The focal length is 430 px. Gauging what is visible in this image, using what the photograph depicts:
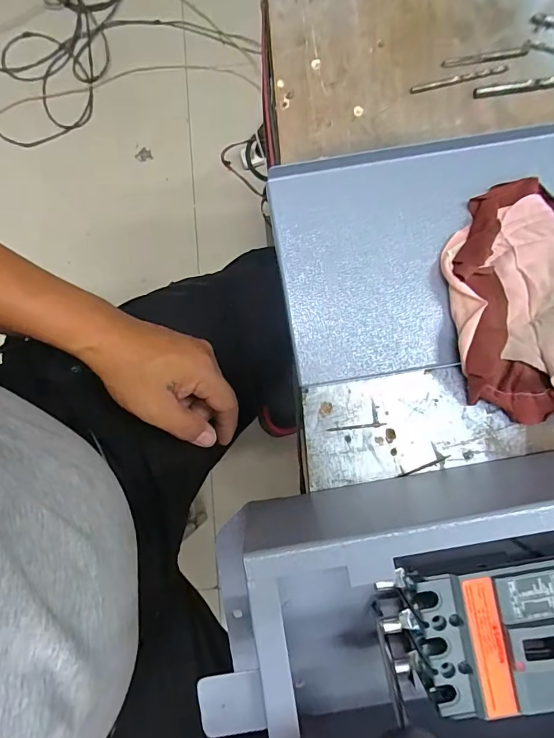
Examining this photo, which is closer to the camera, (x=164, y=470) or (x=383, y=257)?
(x=383, y=257)

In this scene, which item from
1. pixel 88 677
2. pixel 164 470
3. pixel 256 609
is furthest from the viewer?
pixel 164 470

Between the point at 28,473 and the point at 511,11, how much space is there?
47.3 cm

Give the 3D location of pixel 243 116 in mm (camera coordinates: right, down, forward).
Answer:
(-83, -613, 1042)

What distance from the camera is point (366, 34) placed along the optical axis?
12.70 inches

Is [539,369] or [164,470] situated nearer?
[539,369]

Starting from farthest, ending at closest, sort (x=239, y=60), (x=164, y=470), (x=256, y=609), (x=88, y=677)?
(x=239, y=60), (x=164, y=470), (x=88, y=677), (x=256, y=609)

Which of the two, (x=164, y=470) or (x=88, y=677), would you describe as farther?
(x=164, y=470)

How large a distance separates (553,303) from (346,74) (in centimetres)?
22.3

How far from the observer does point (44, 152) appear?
3.388 ft

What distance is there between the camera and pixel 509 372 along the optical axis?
0.297m

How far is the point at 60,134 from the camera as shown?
102.2 cm

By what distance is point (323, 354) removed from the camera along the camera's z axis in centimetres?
31.2

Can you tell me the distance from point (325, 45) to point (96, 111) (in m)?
0.927

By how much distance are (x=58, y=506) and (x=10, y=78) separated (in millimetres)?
1213

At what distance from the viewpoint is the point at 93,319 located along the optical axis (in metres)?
0.339

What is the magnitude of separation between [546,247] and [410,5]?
0.680 ft

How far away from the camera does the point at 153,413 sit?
13.77 inches

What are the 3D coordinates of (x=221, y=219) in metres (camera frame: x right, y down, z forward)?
(-0.132, -0.356, 1.016)

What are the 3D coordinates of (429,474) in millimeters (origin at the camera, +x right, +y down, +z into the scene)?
(108, 75, 309)

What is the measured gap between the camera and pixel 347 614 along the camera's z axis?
0.988 ft

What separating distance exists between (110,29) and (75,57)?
0.343 ft

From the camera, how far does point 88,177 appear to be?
1053mm
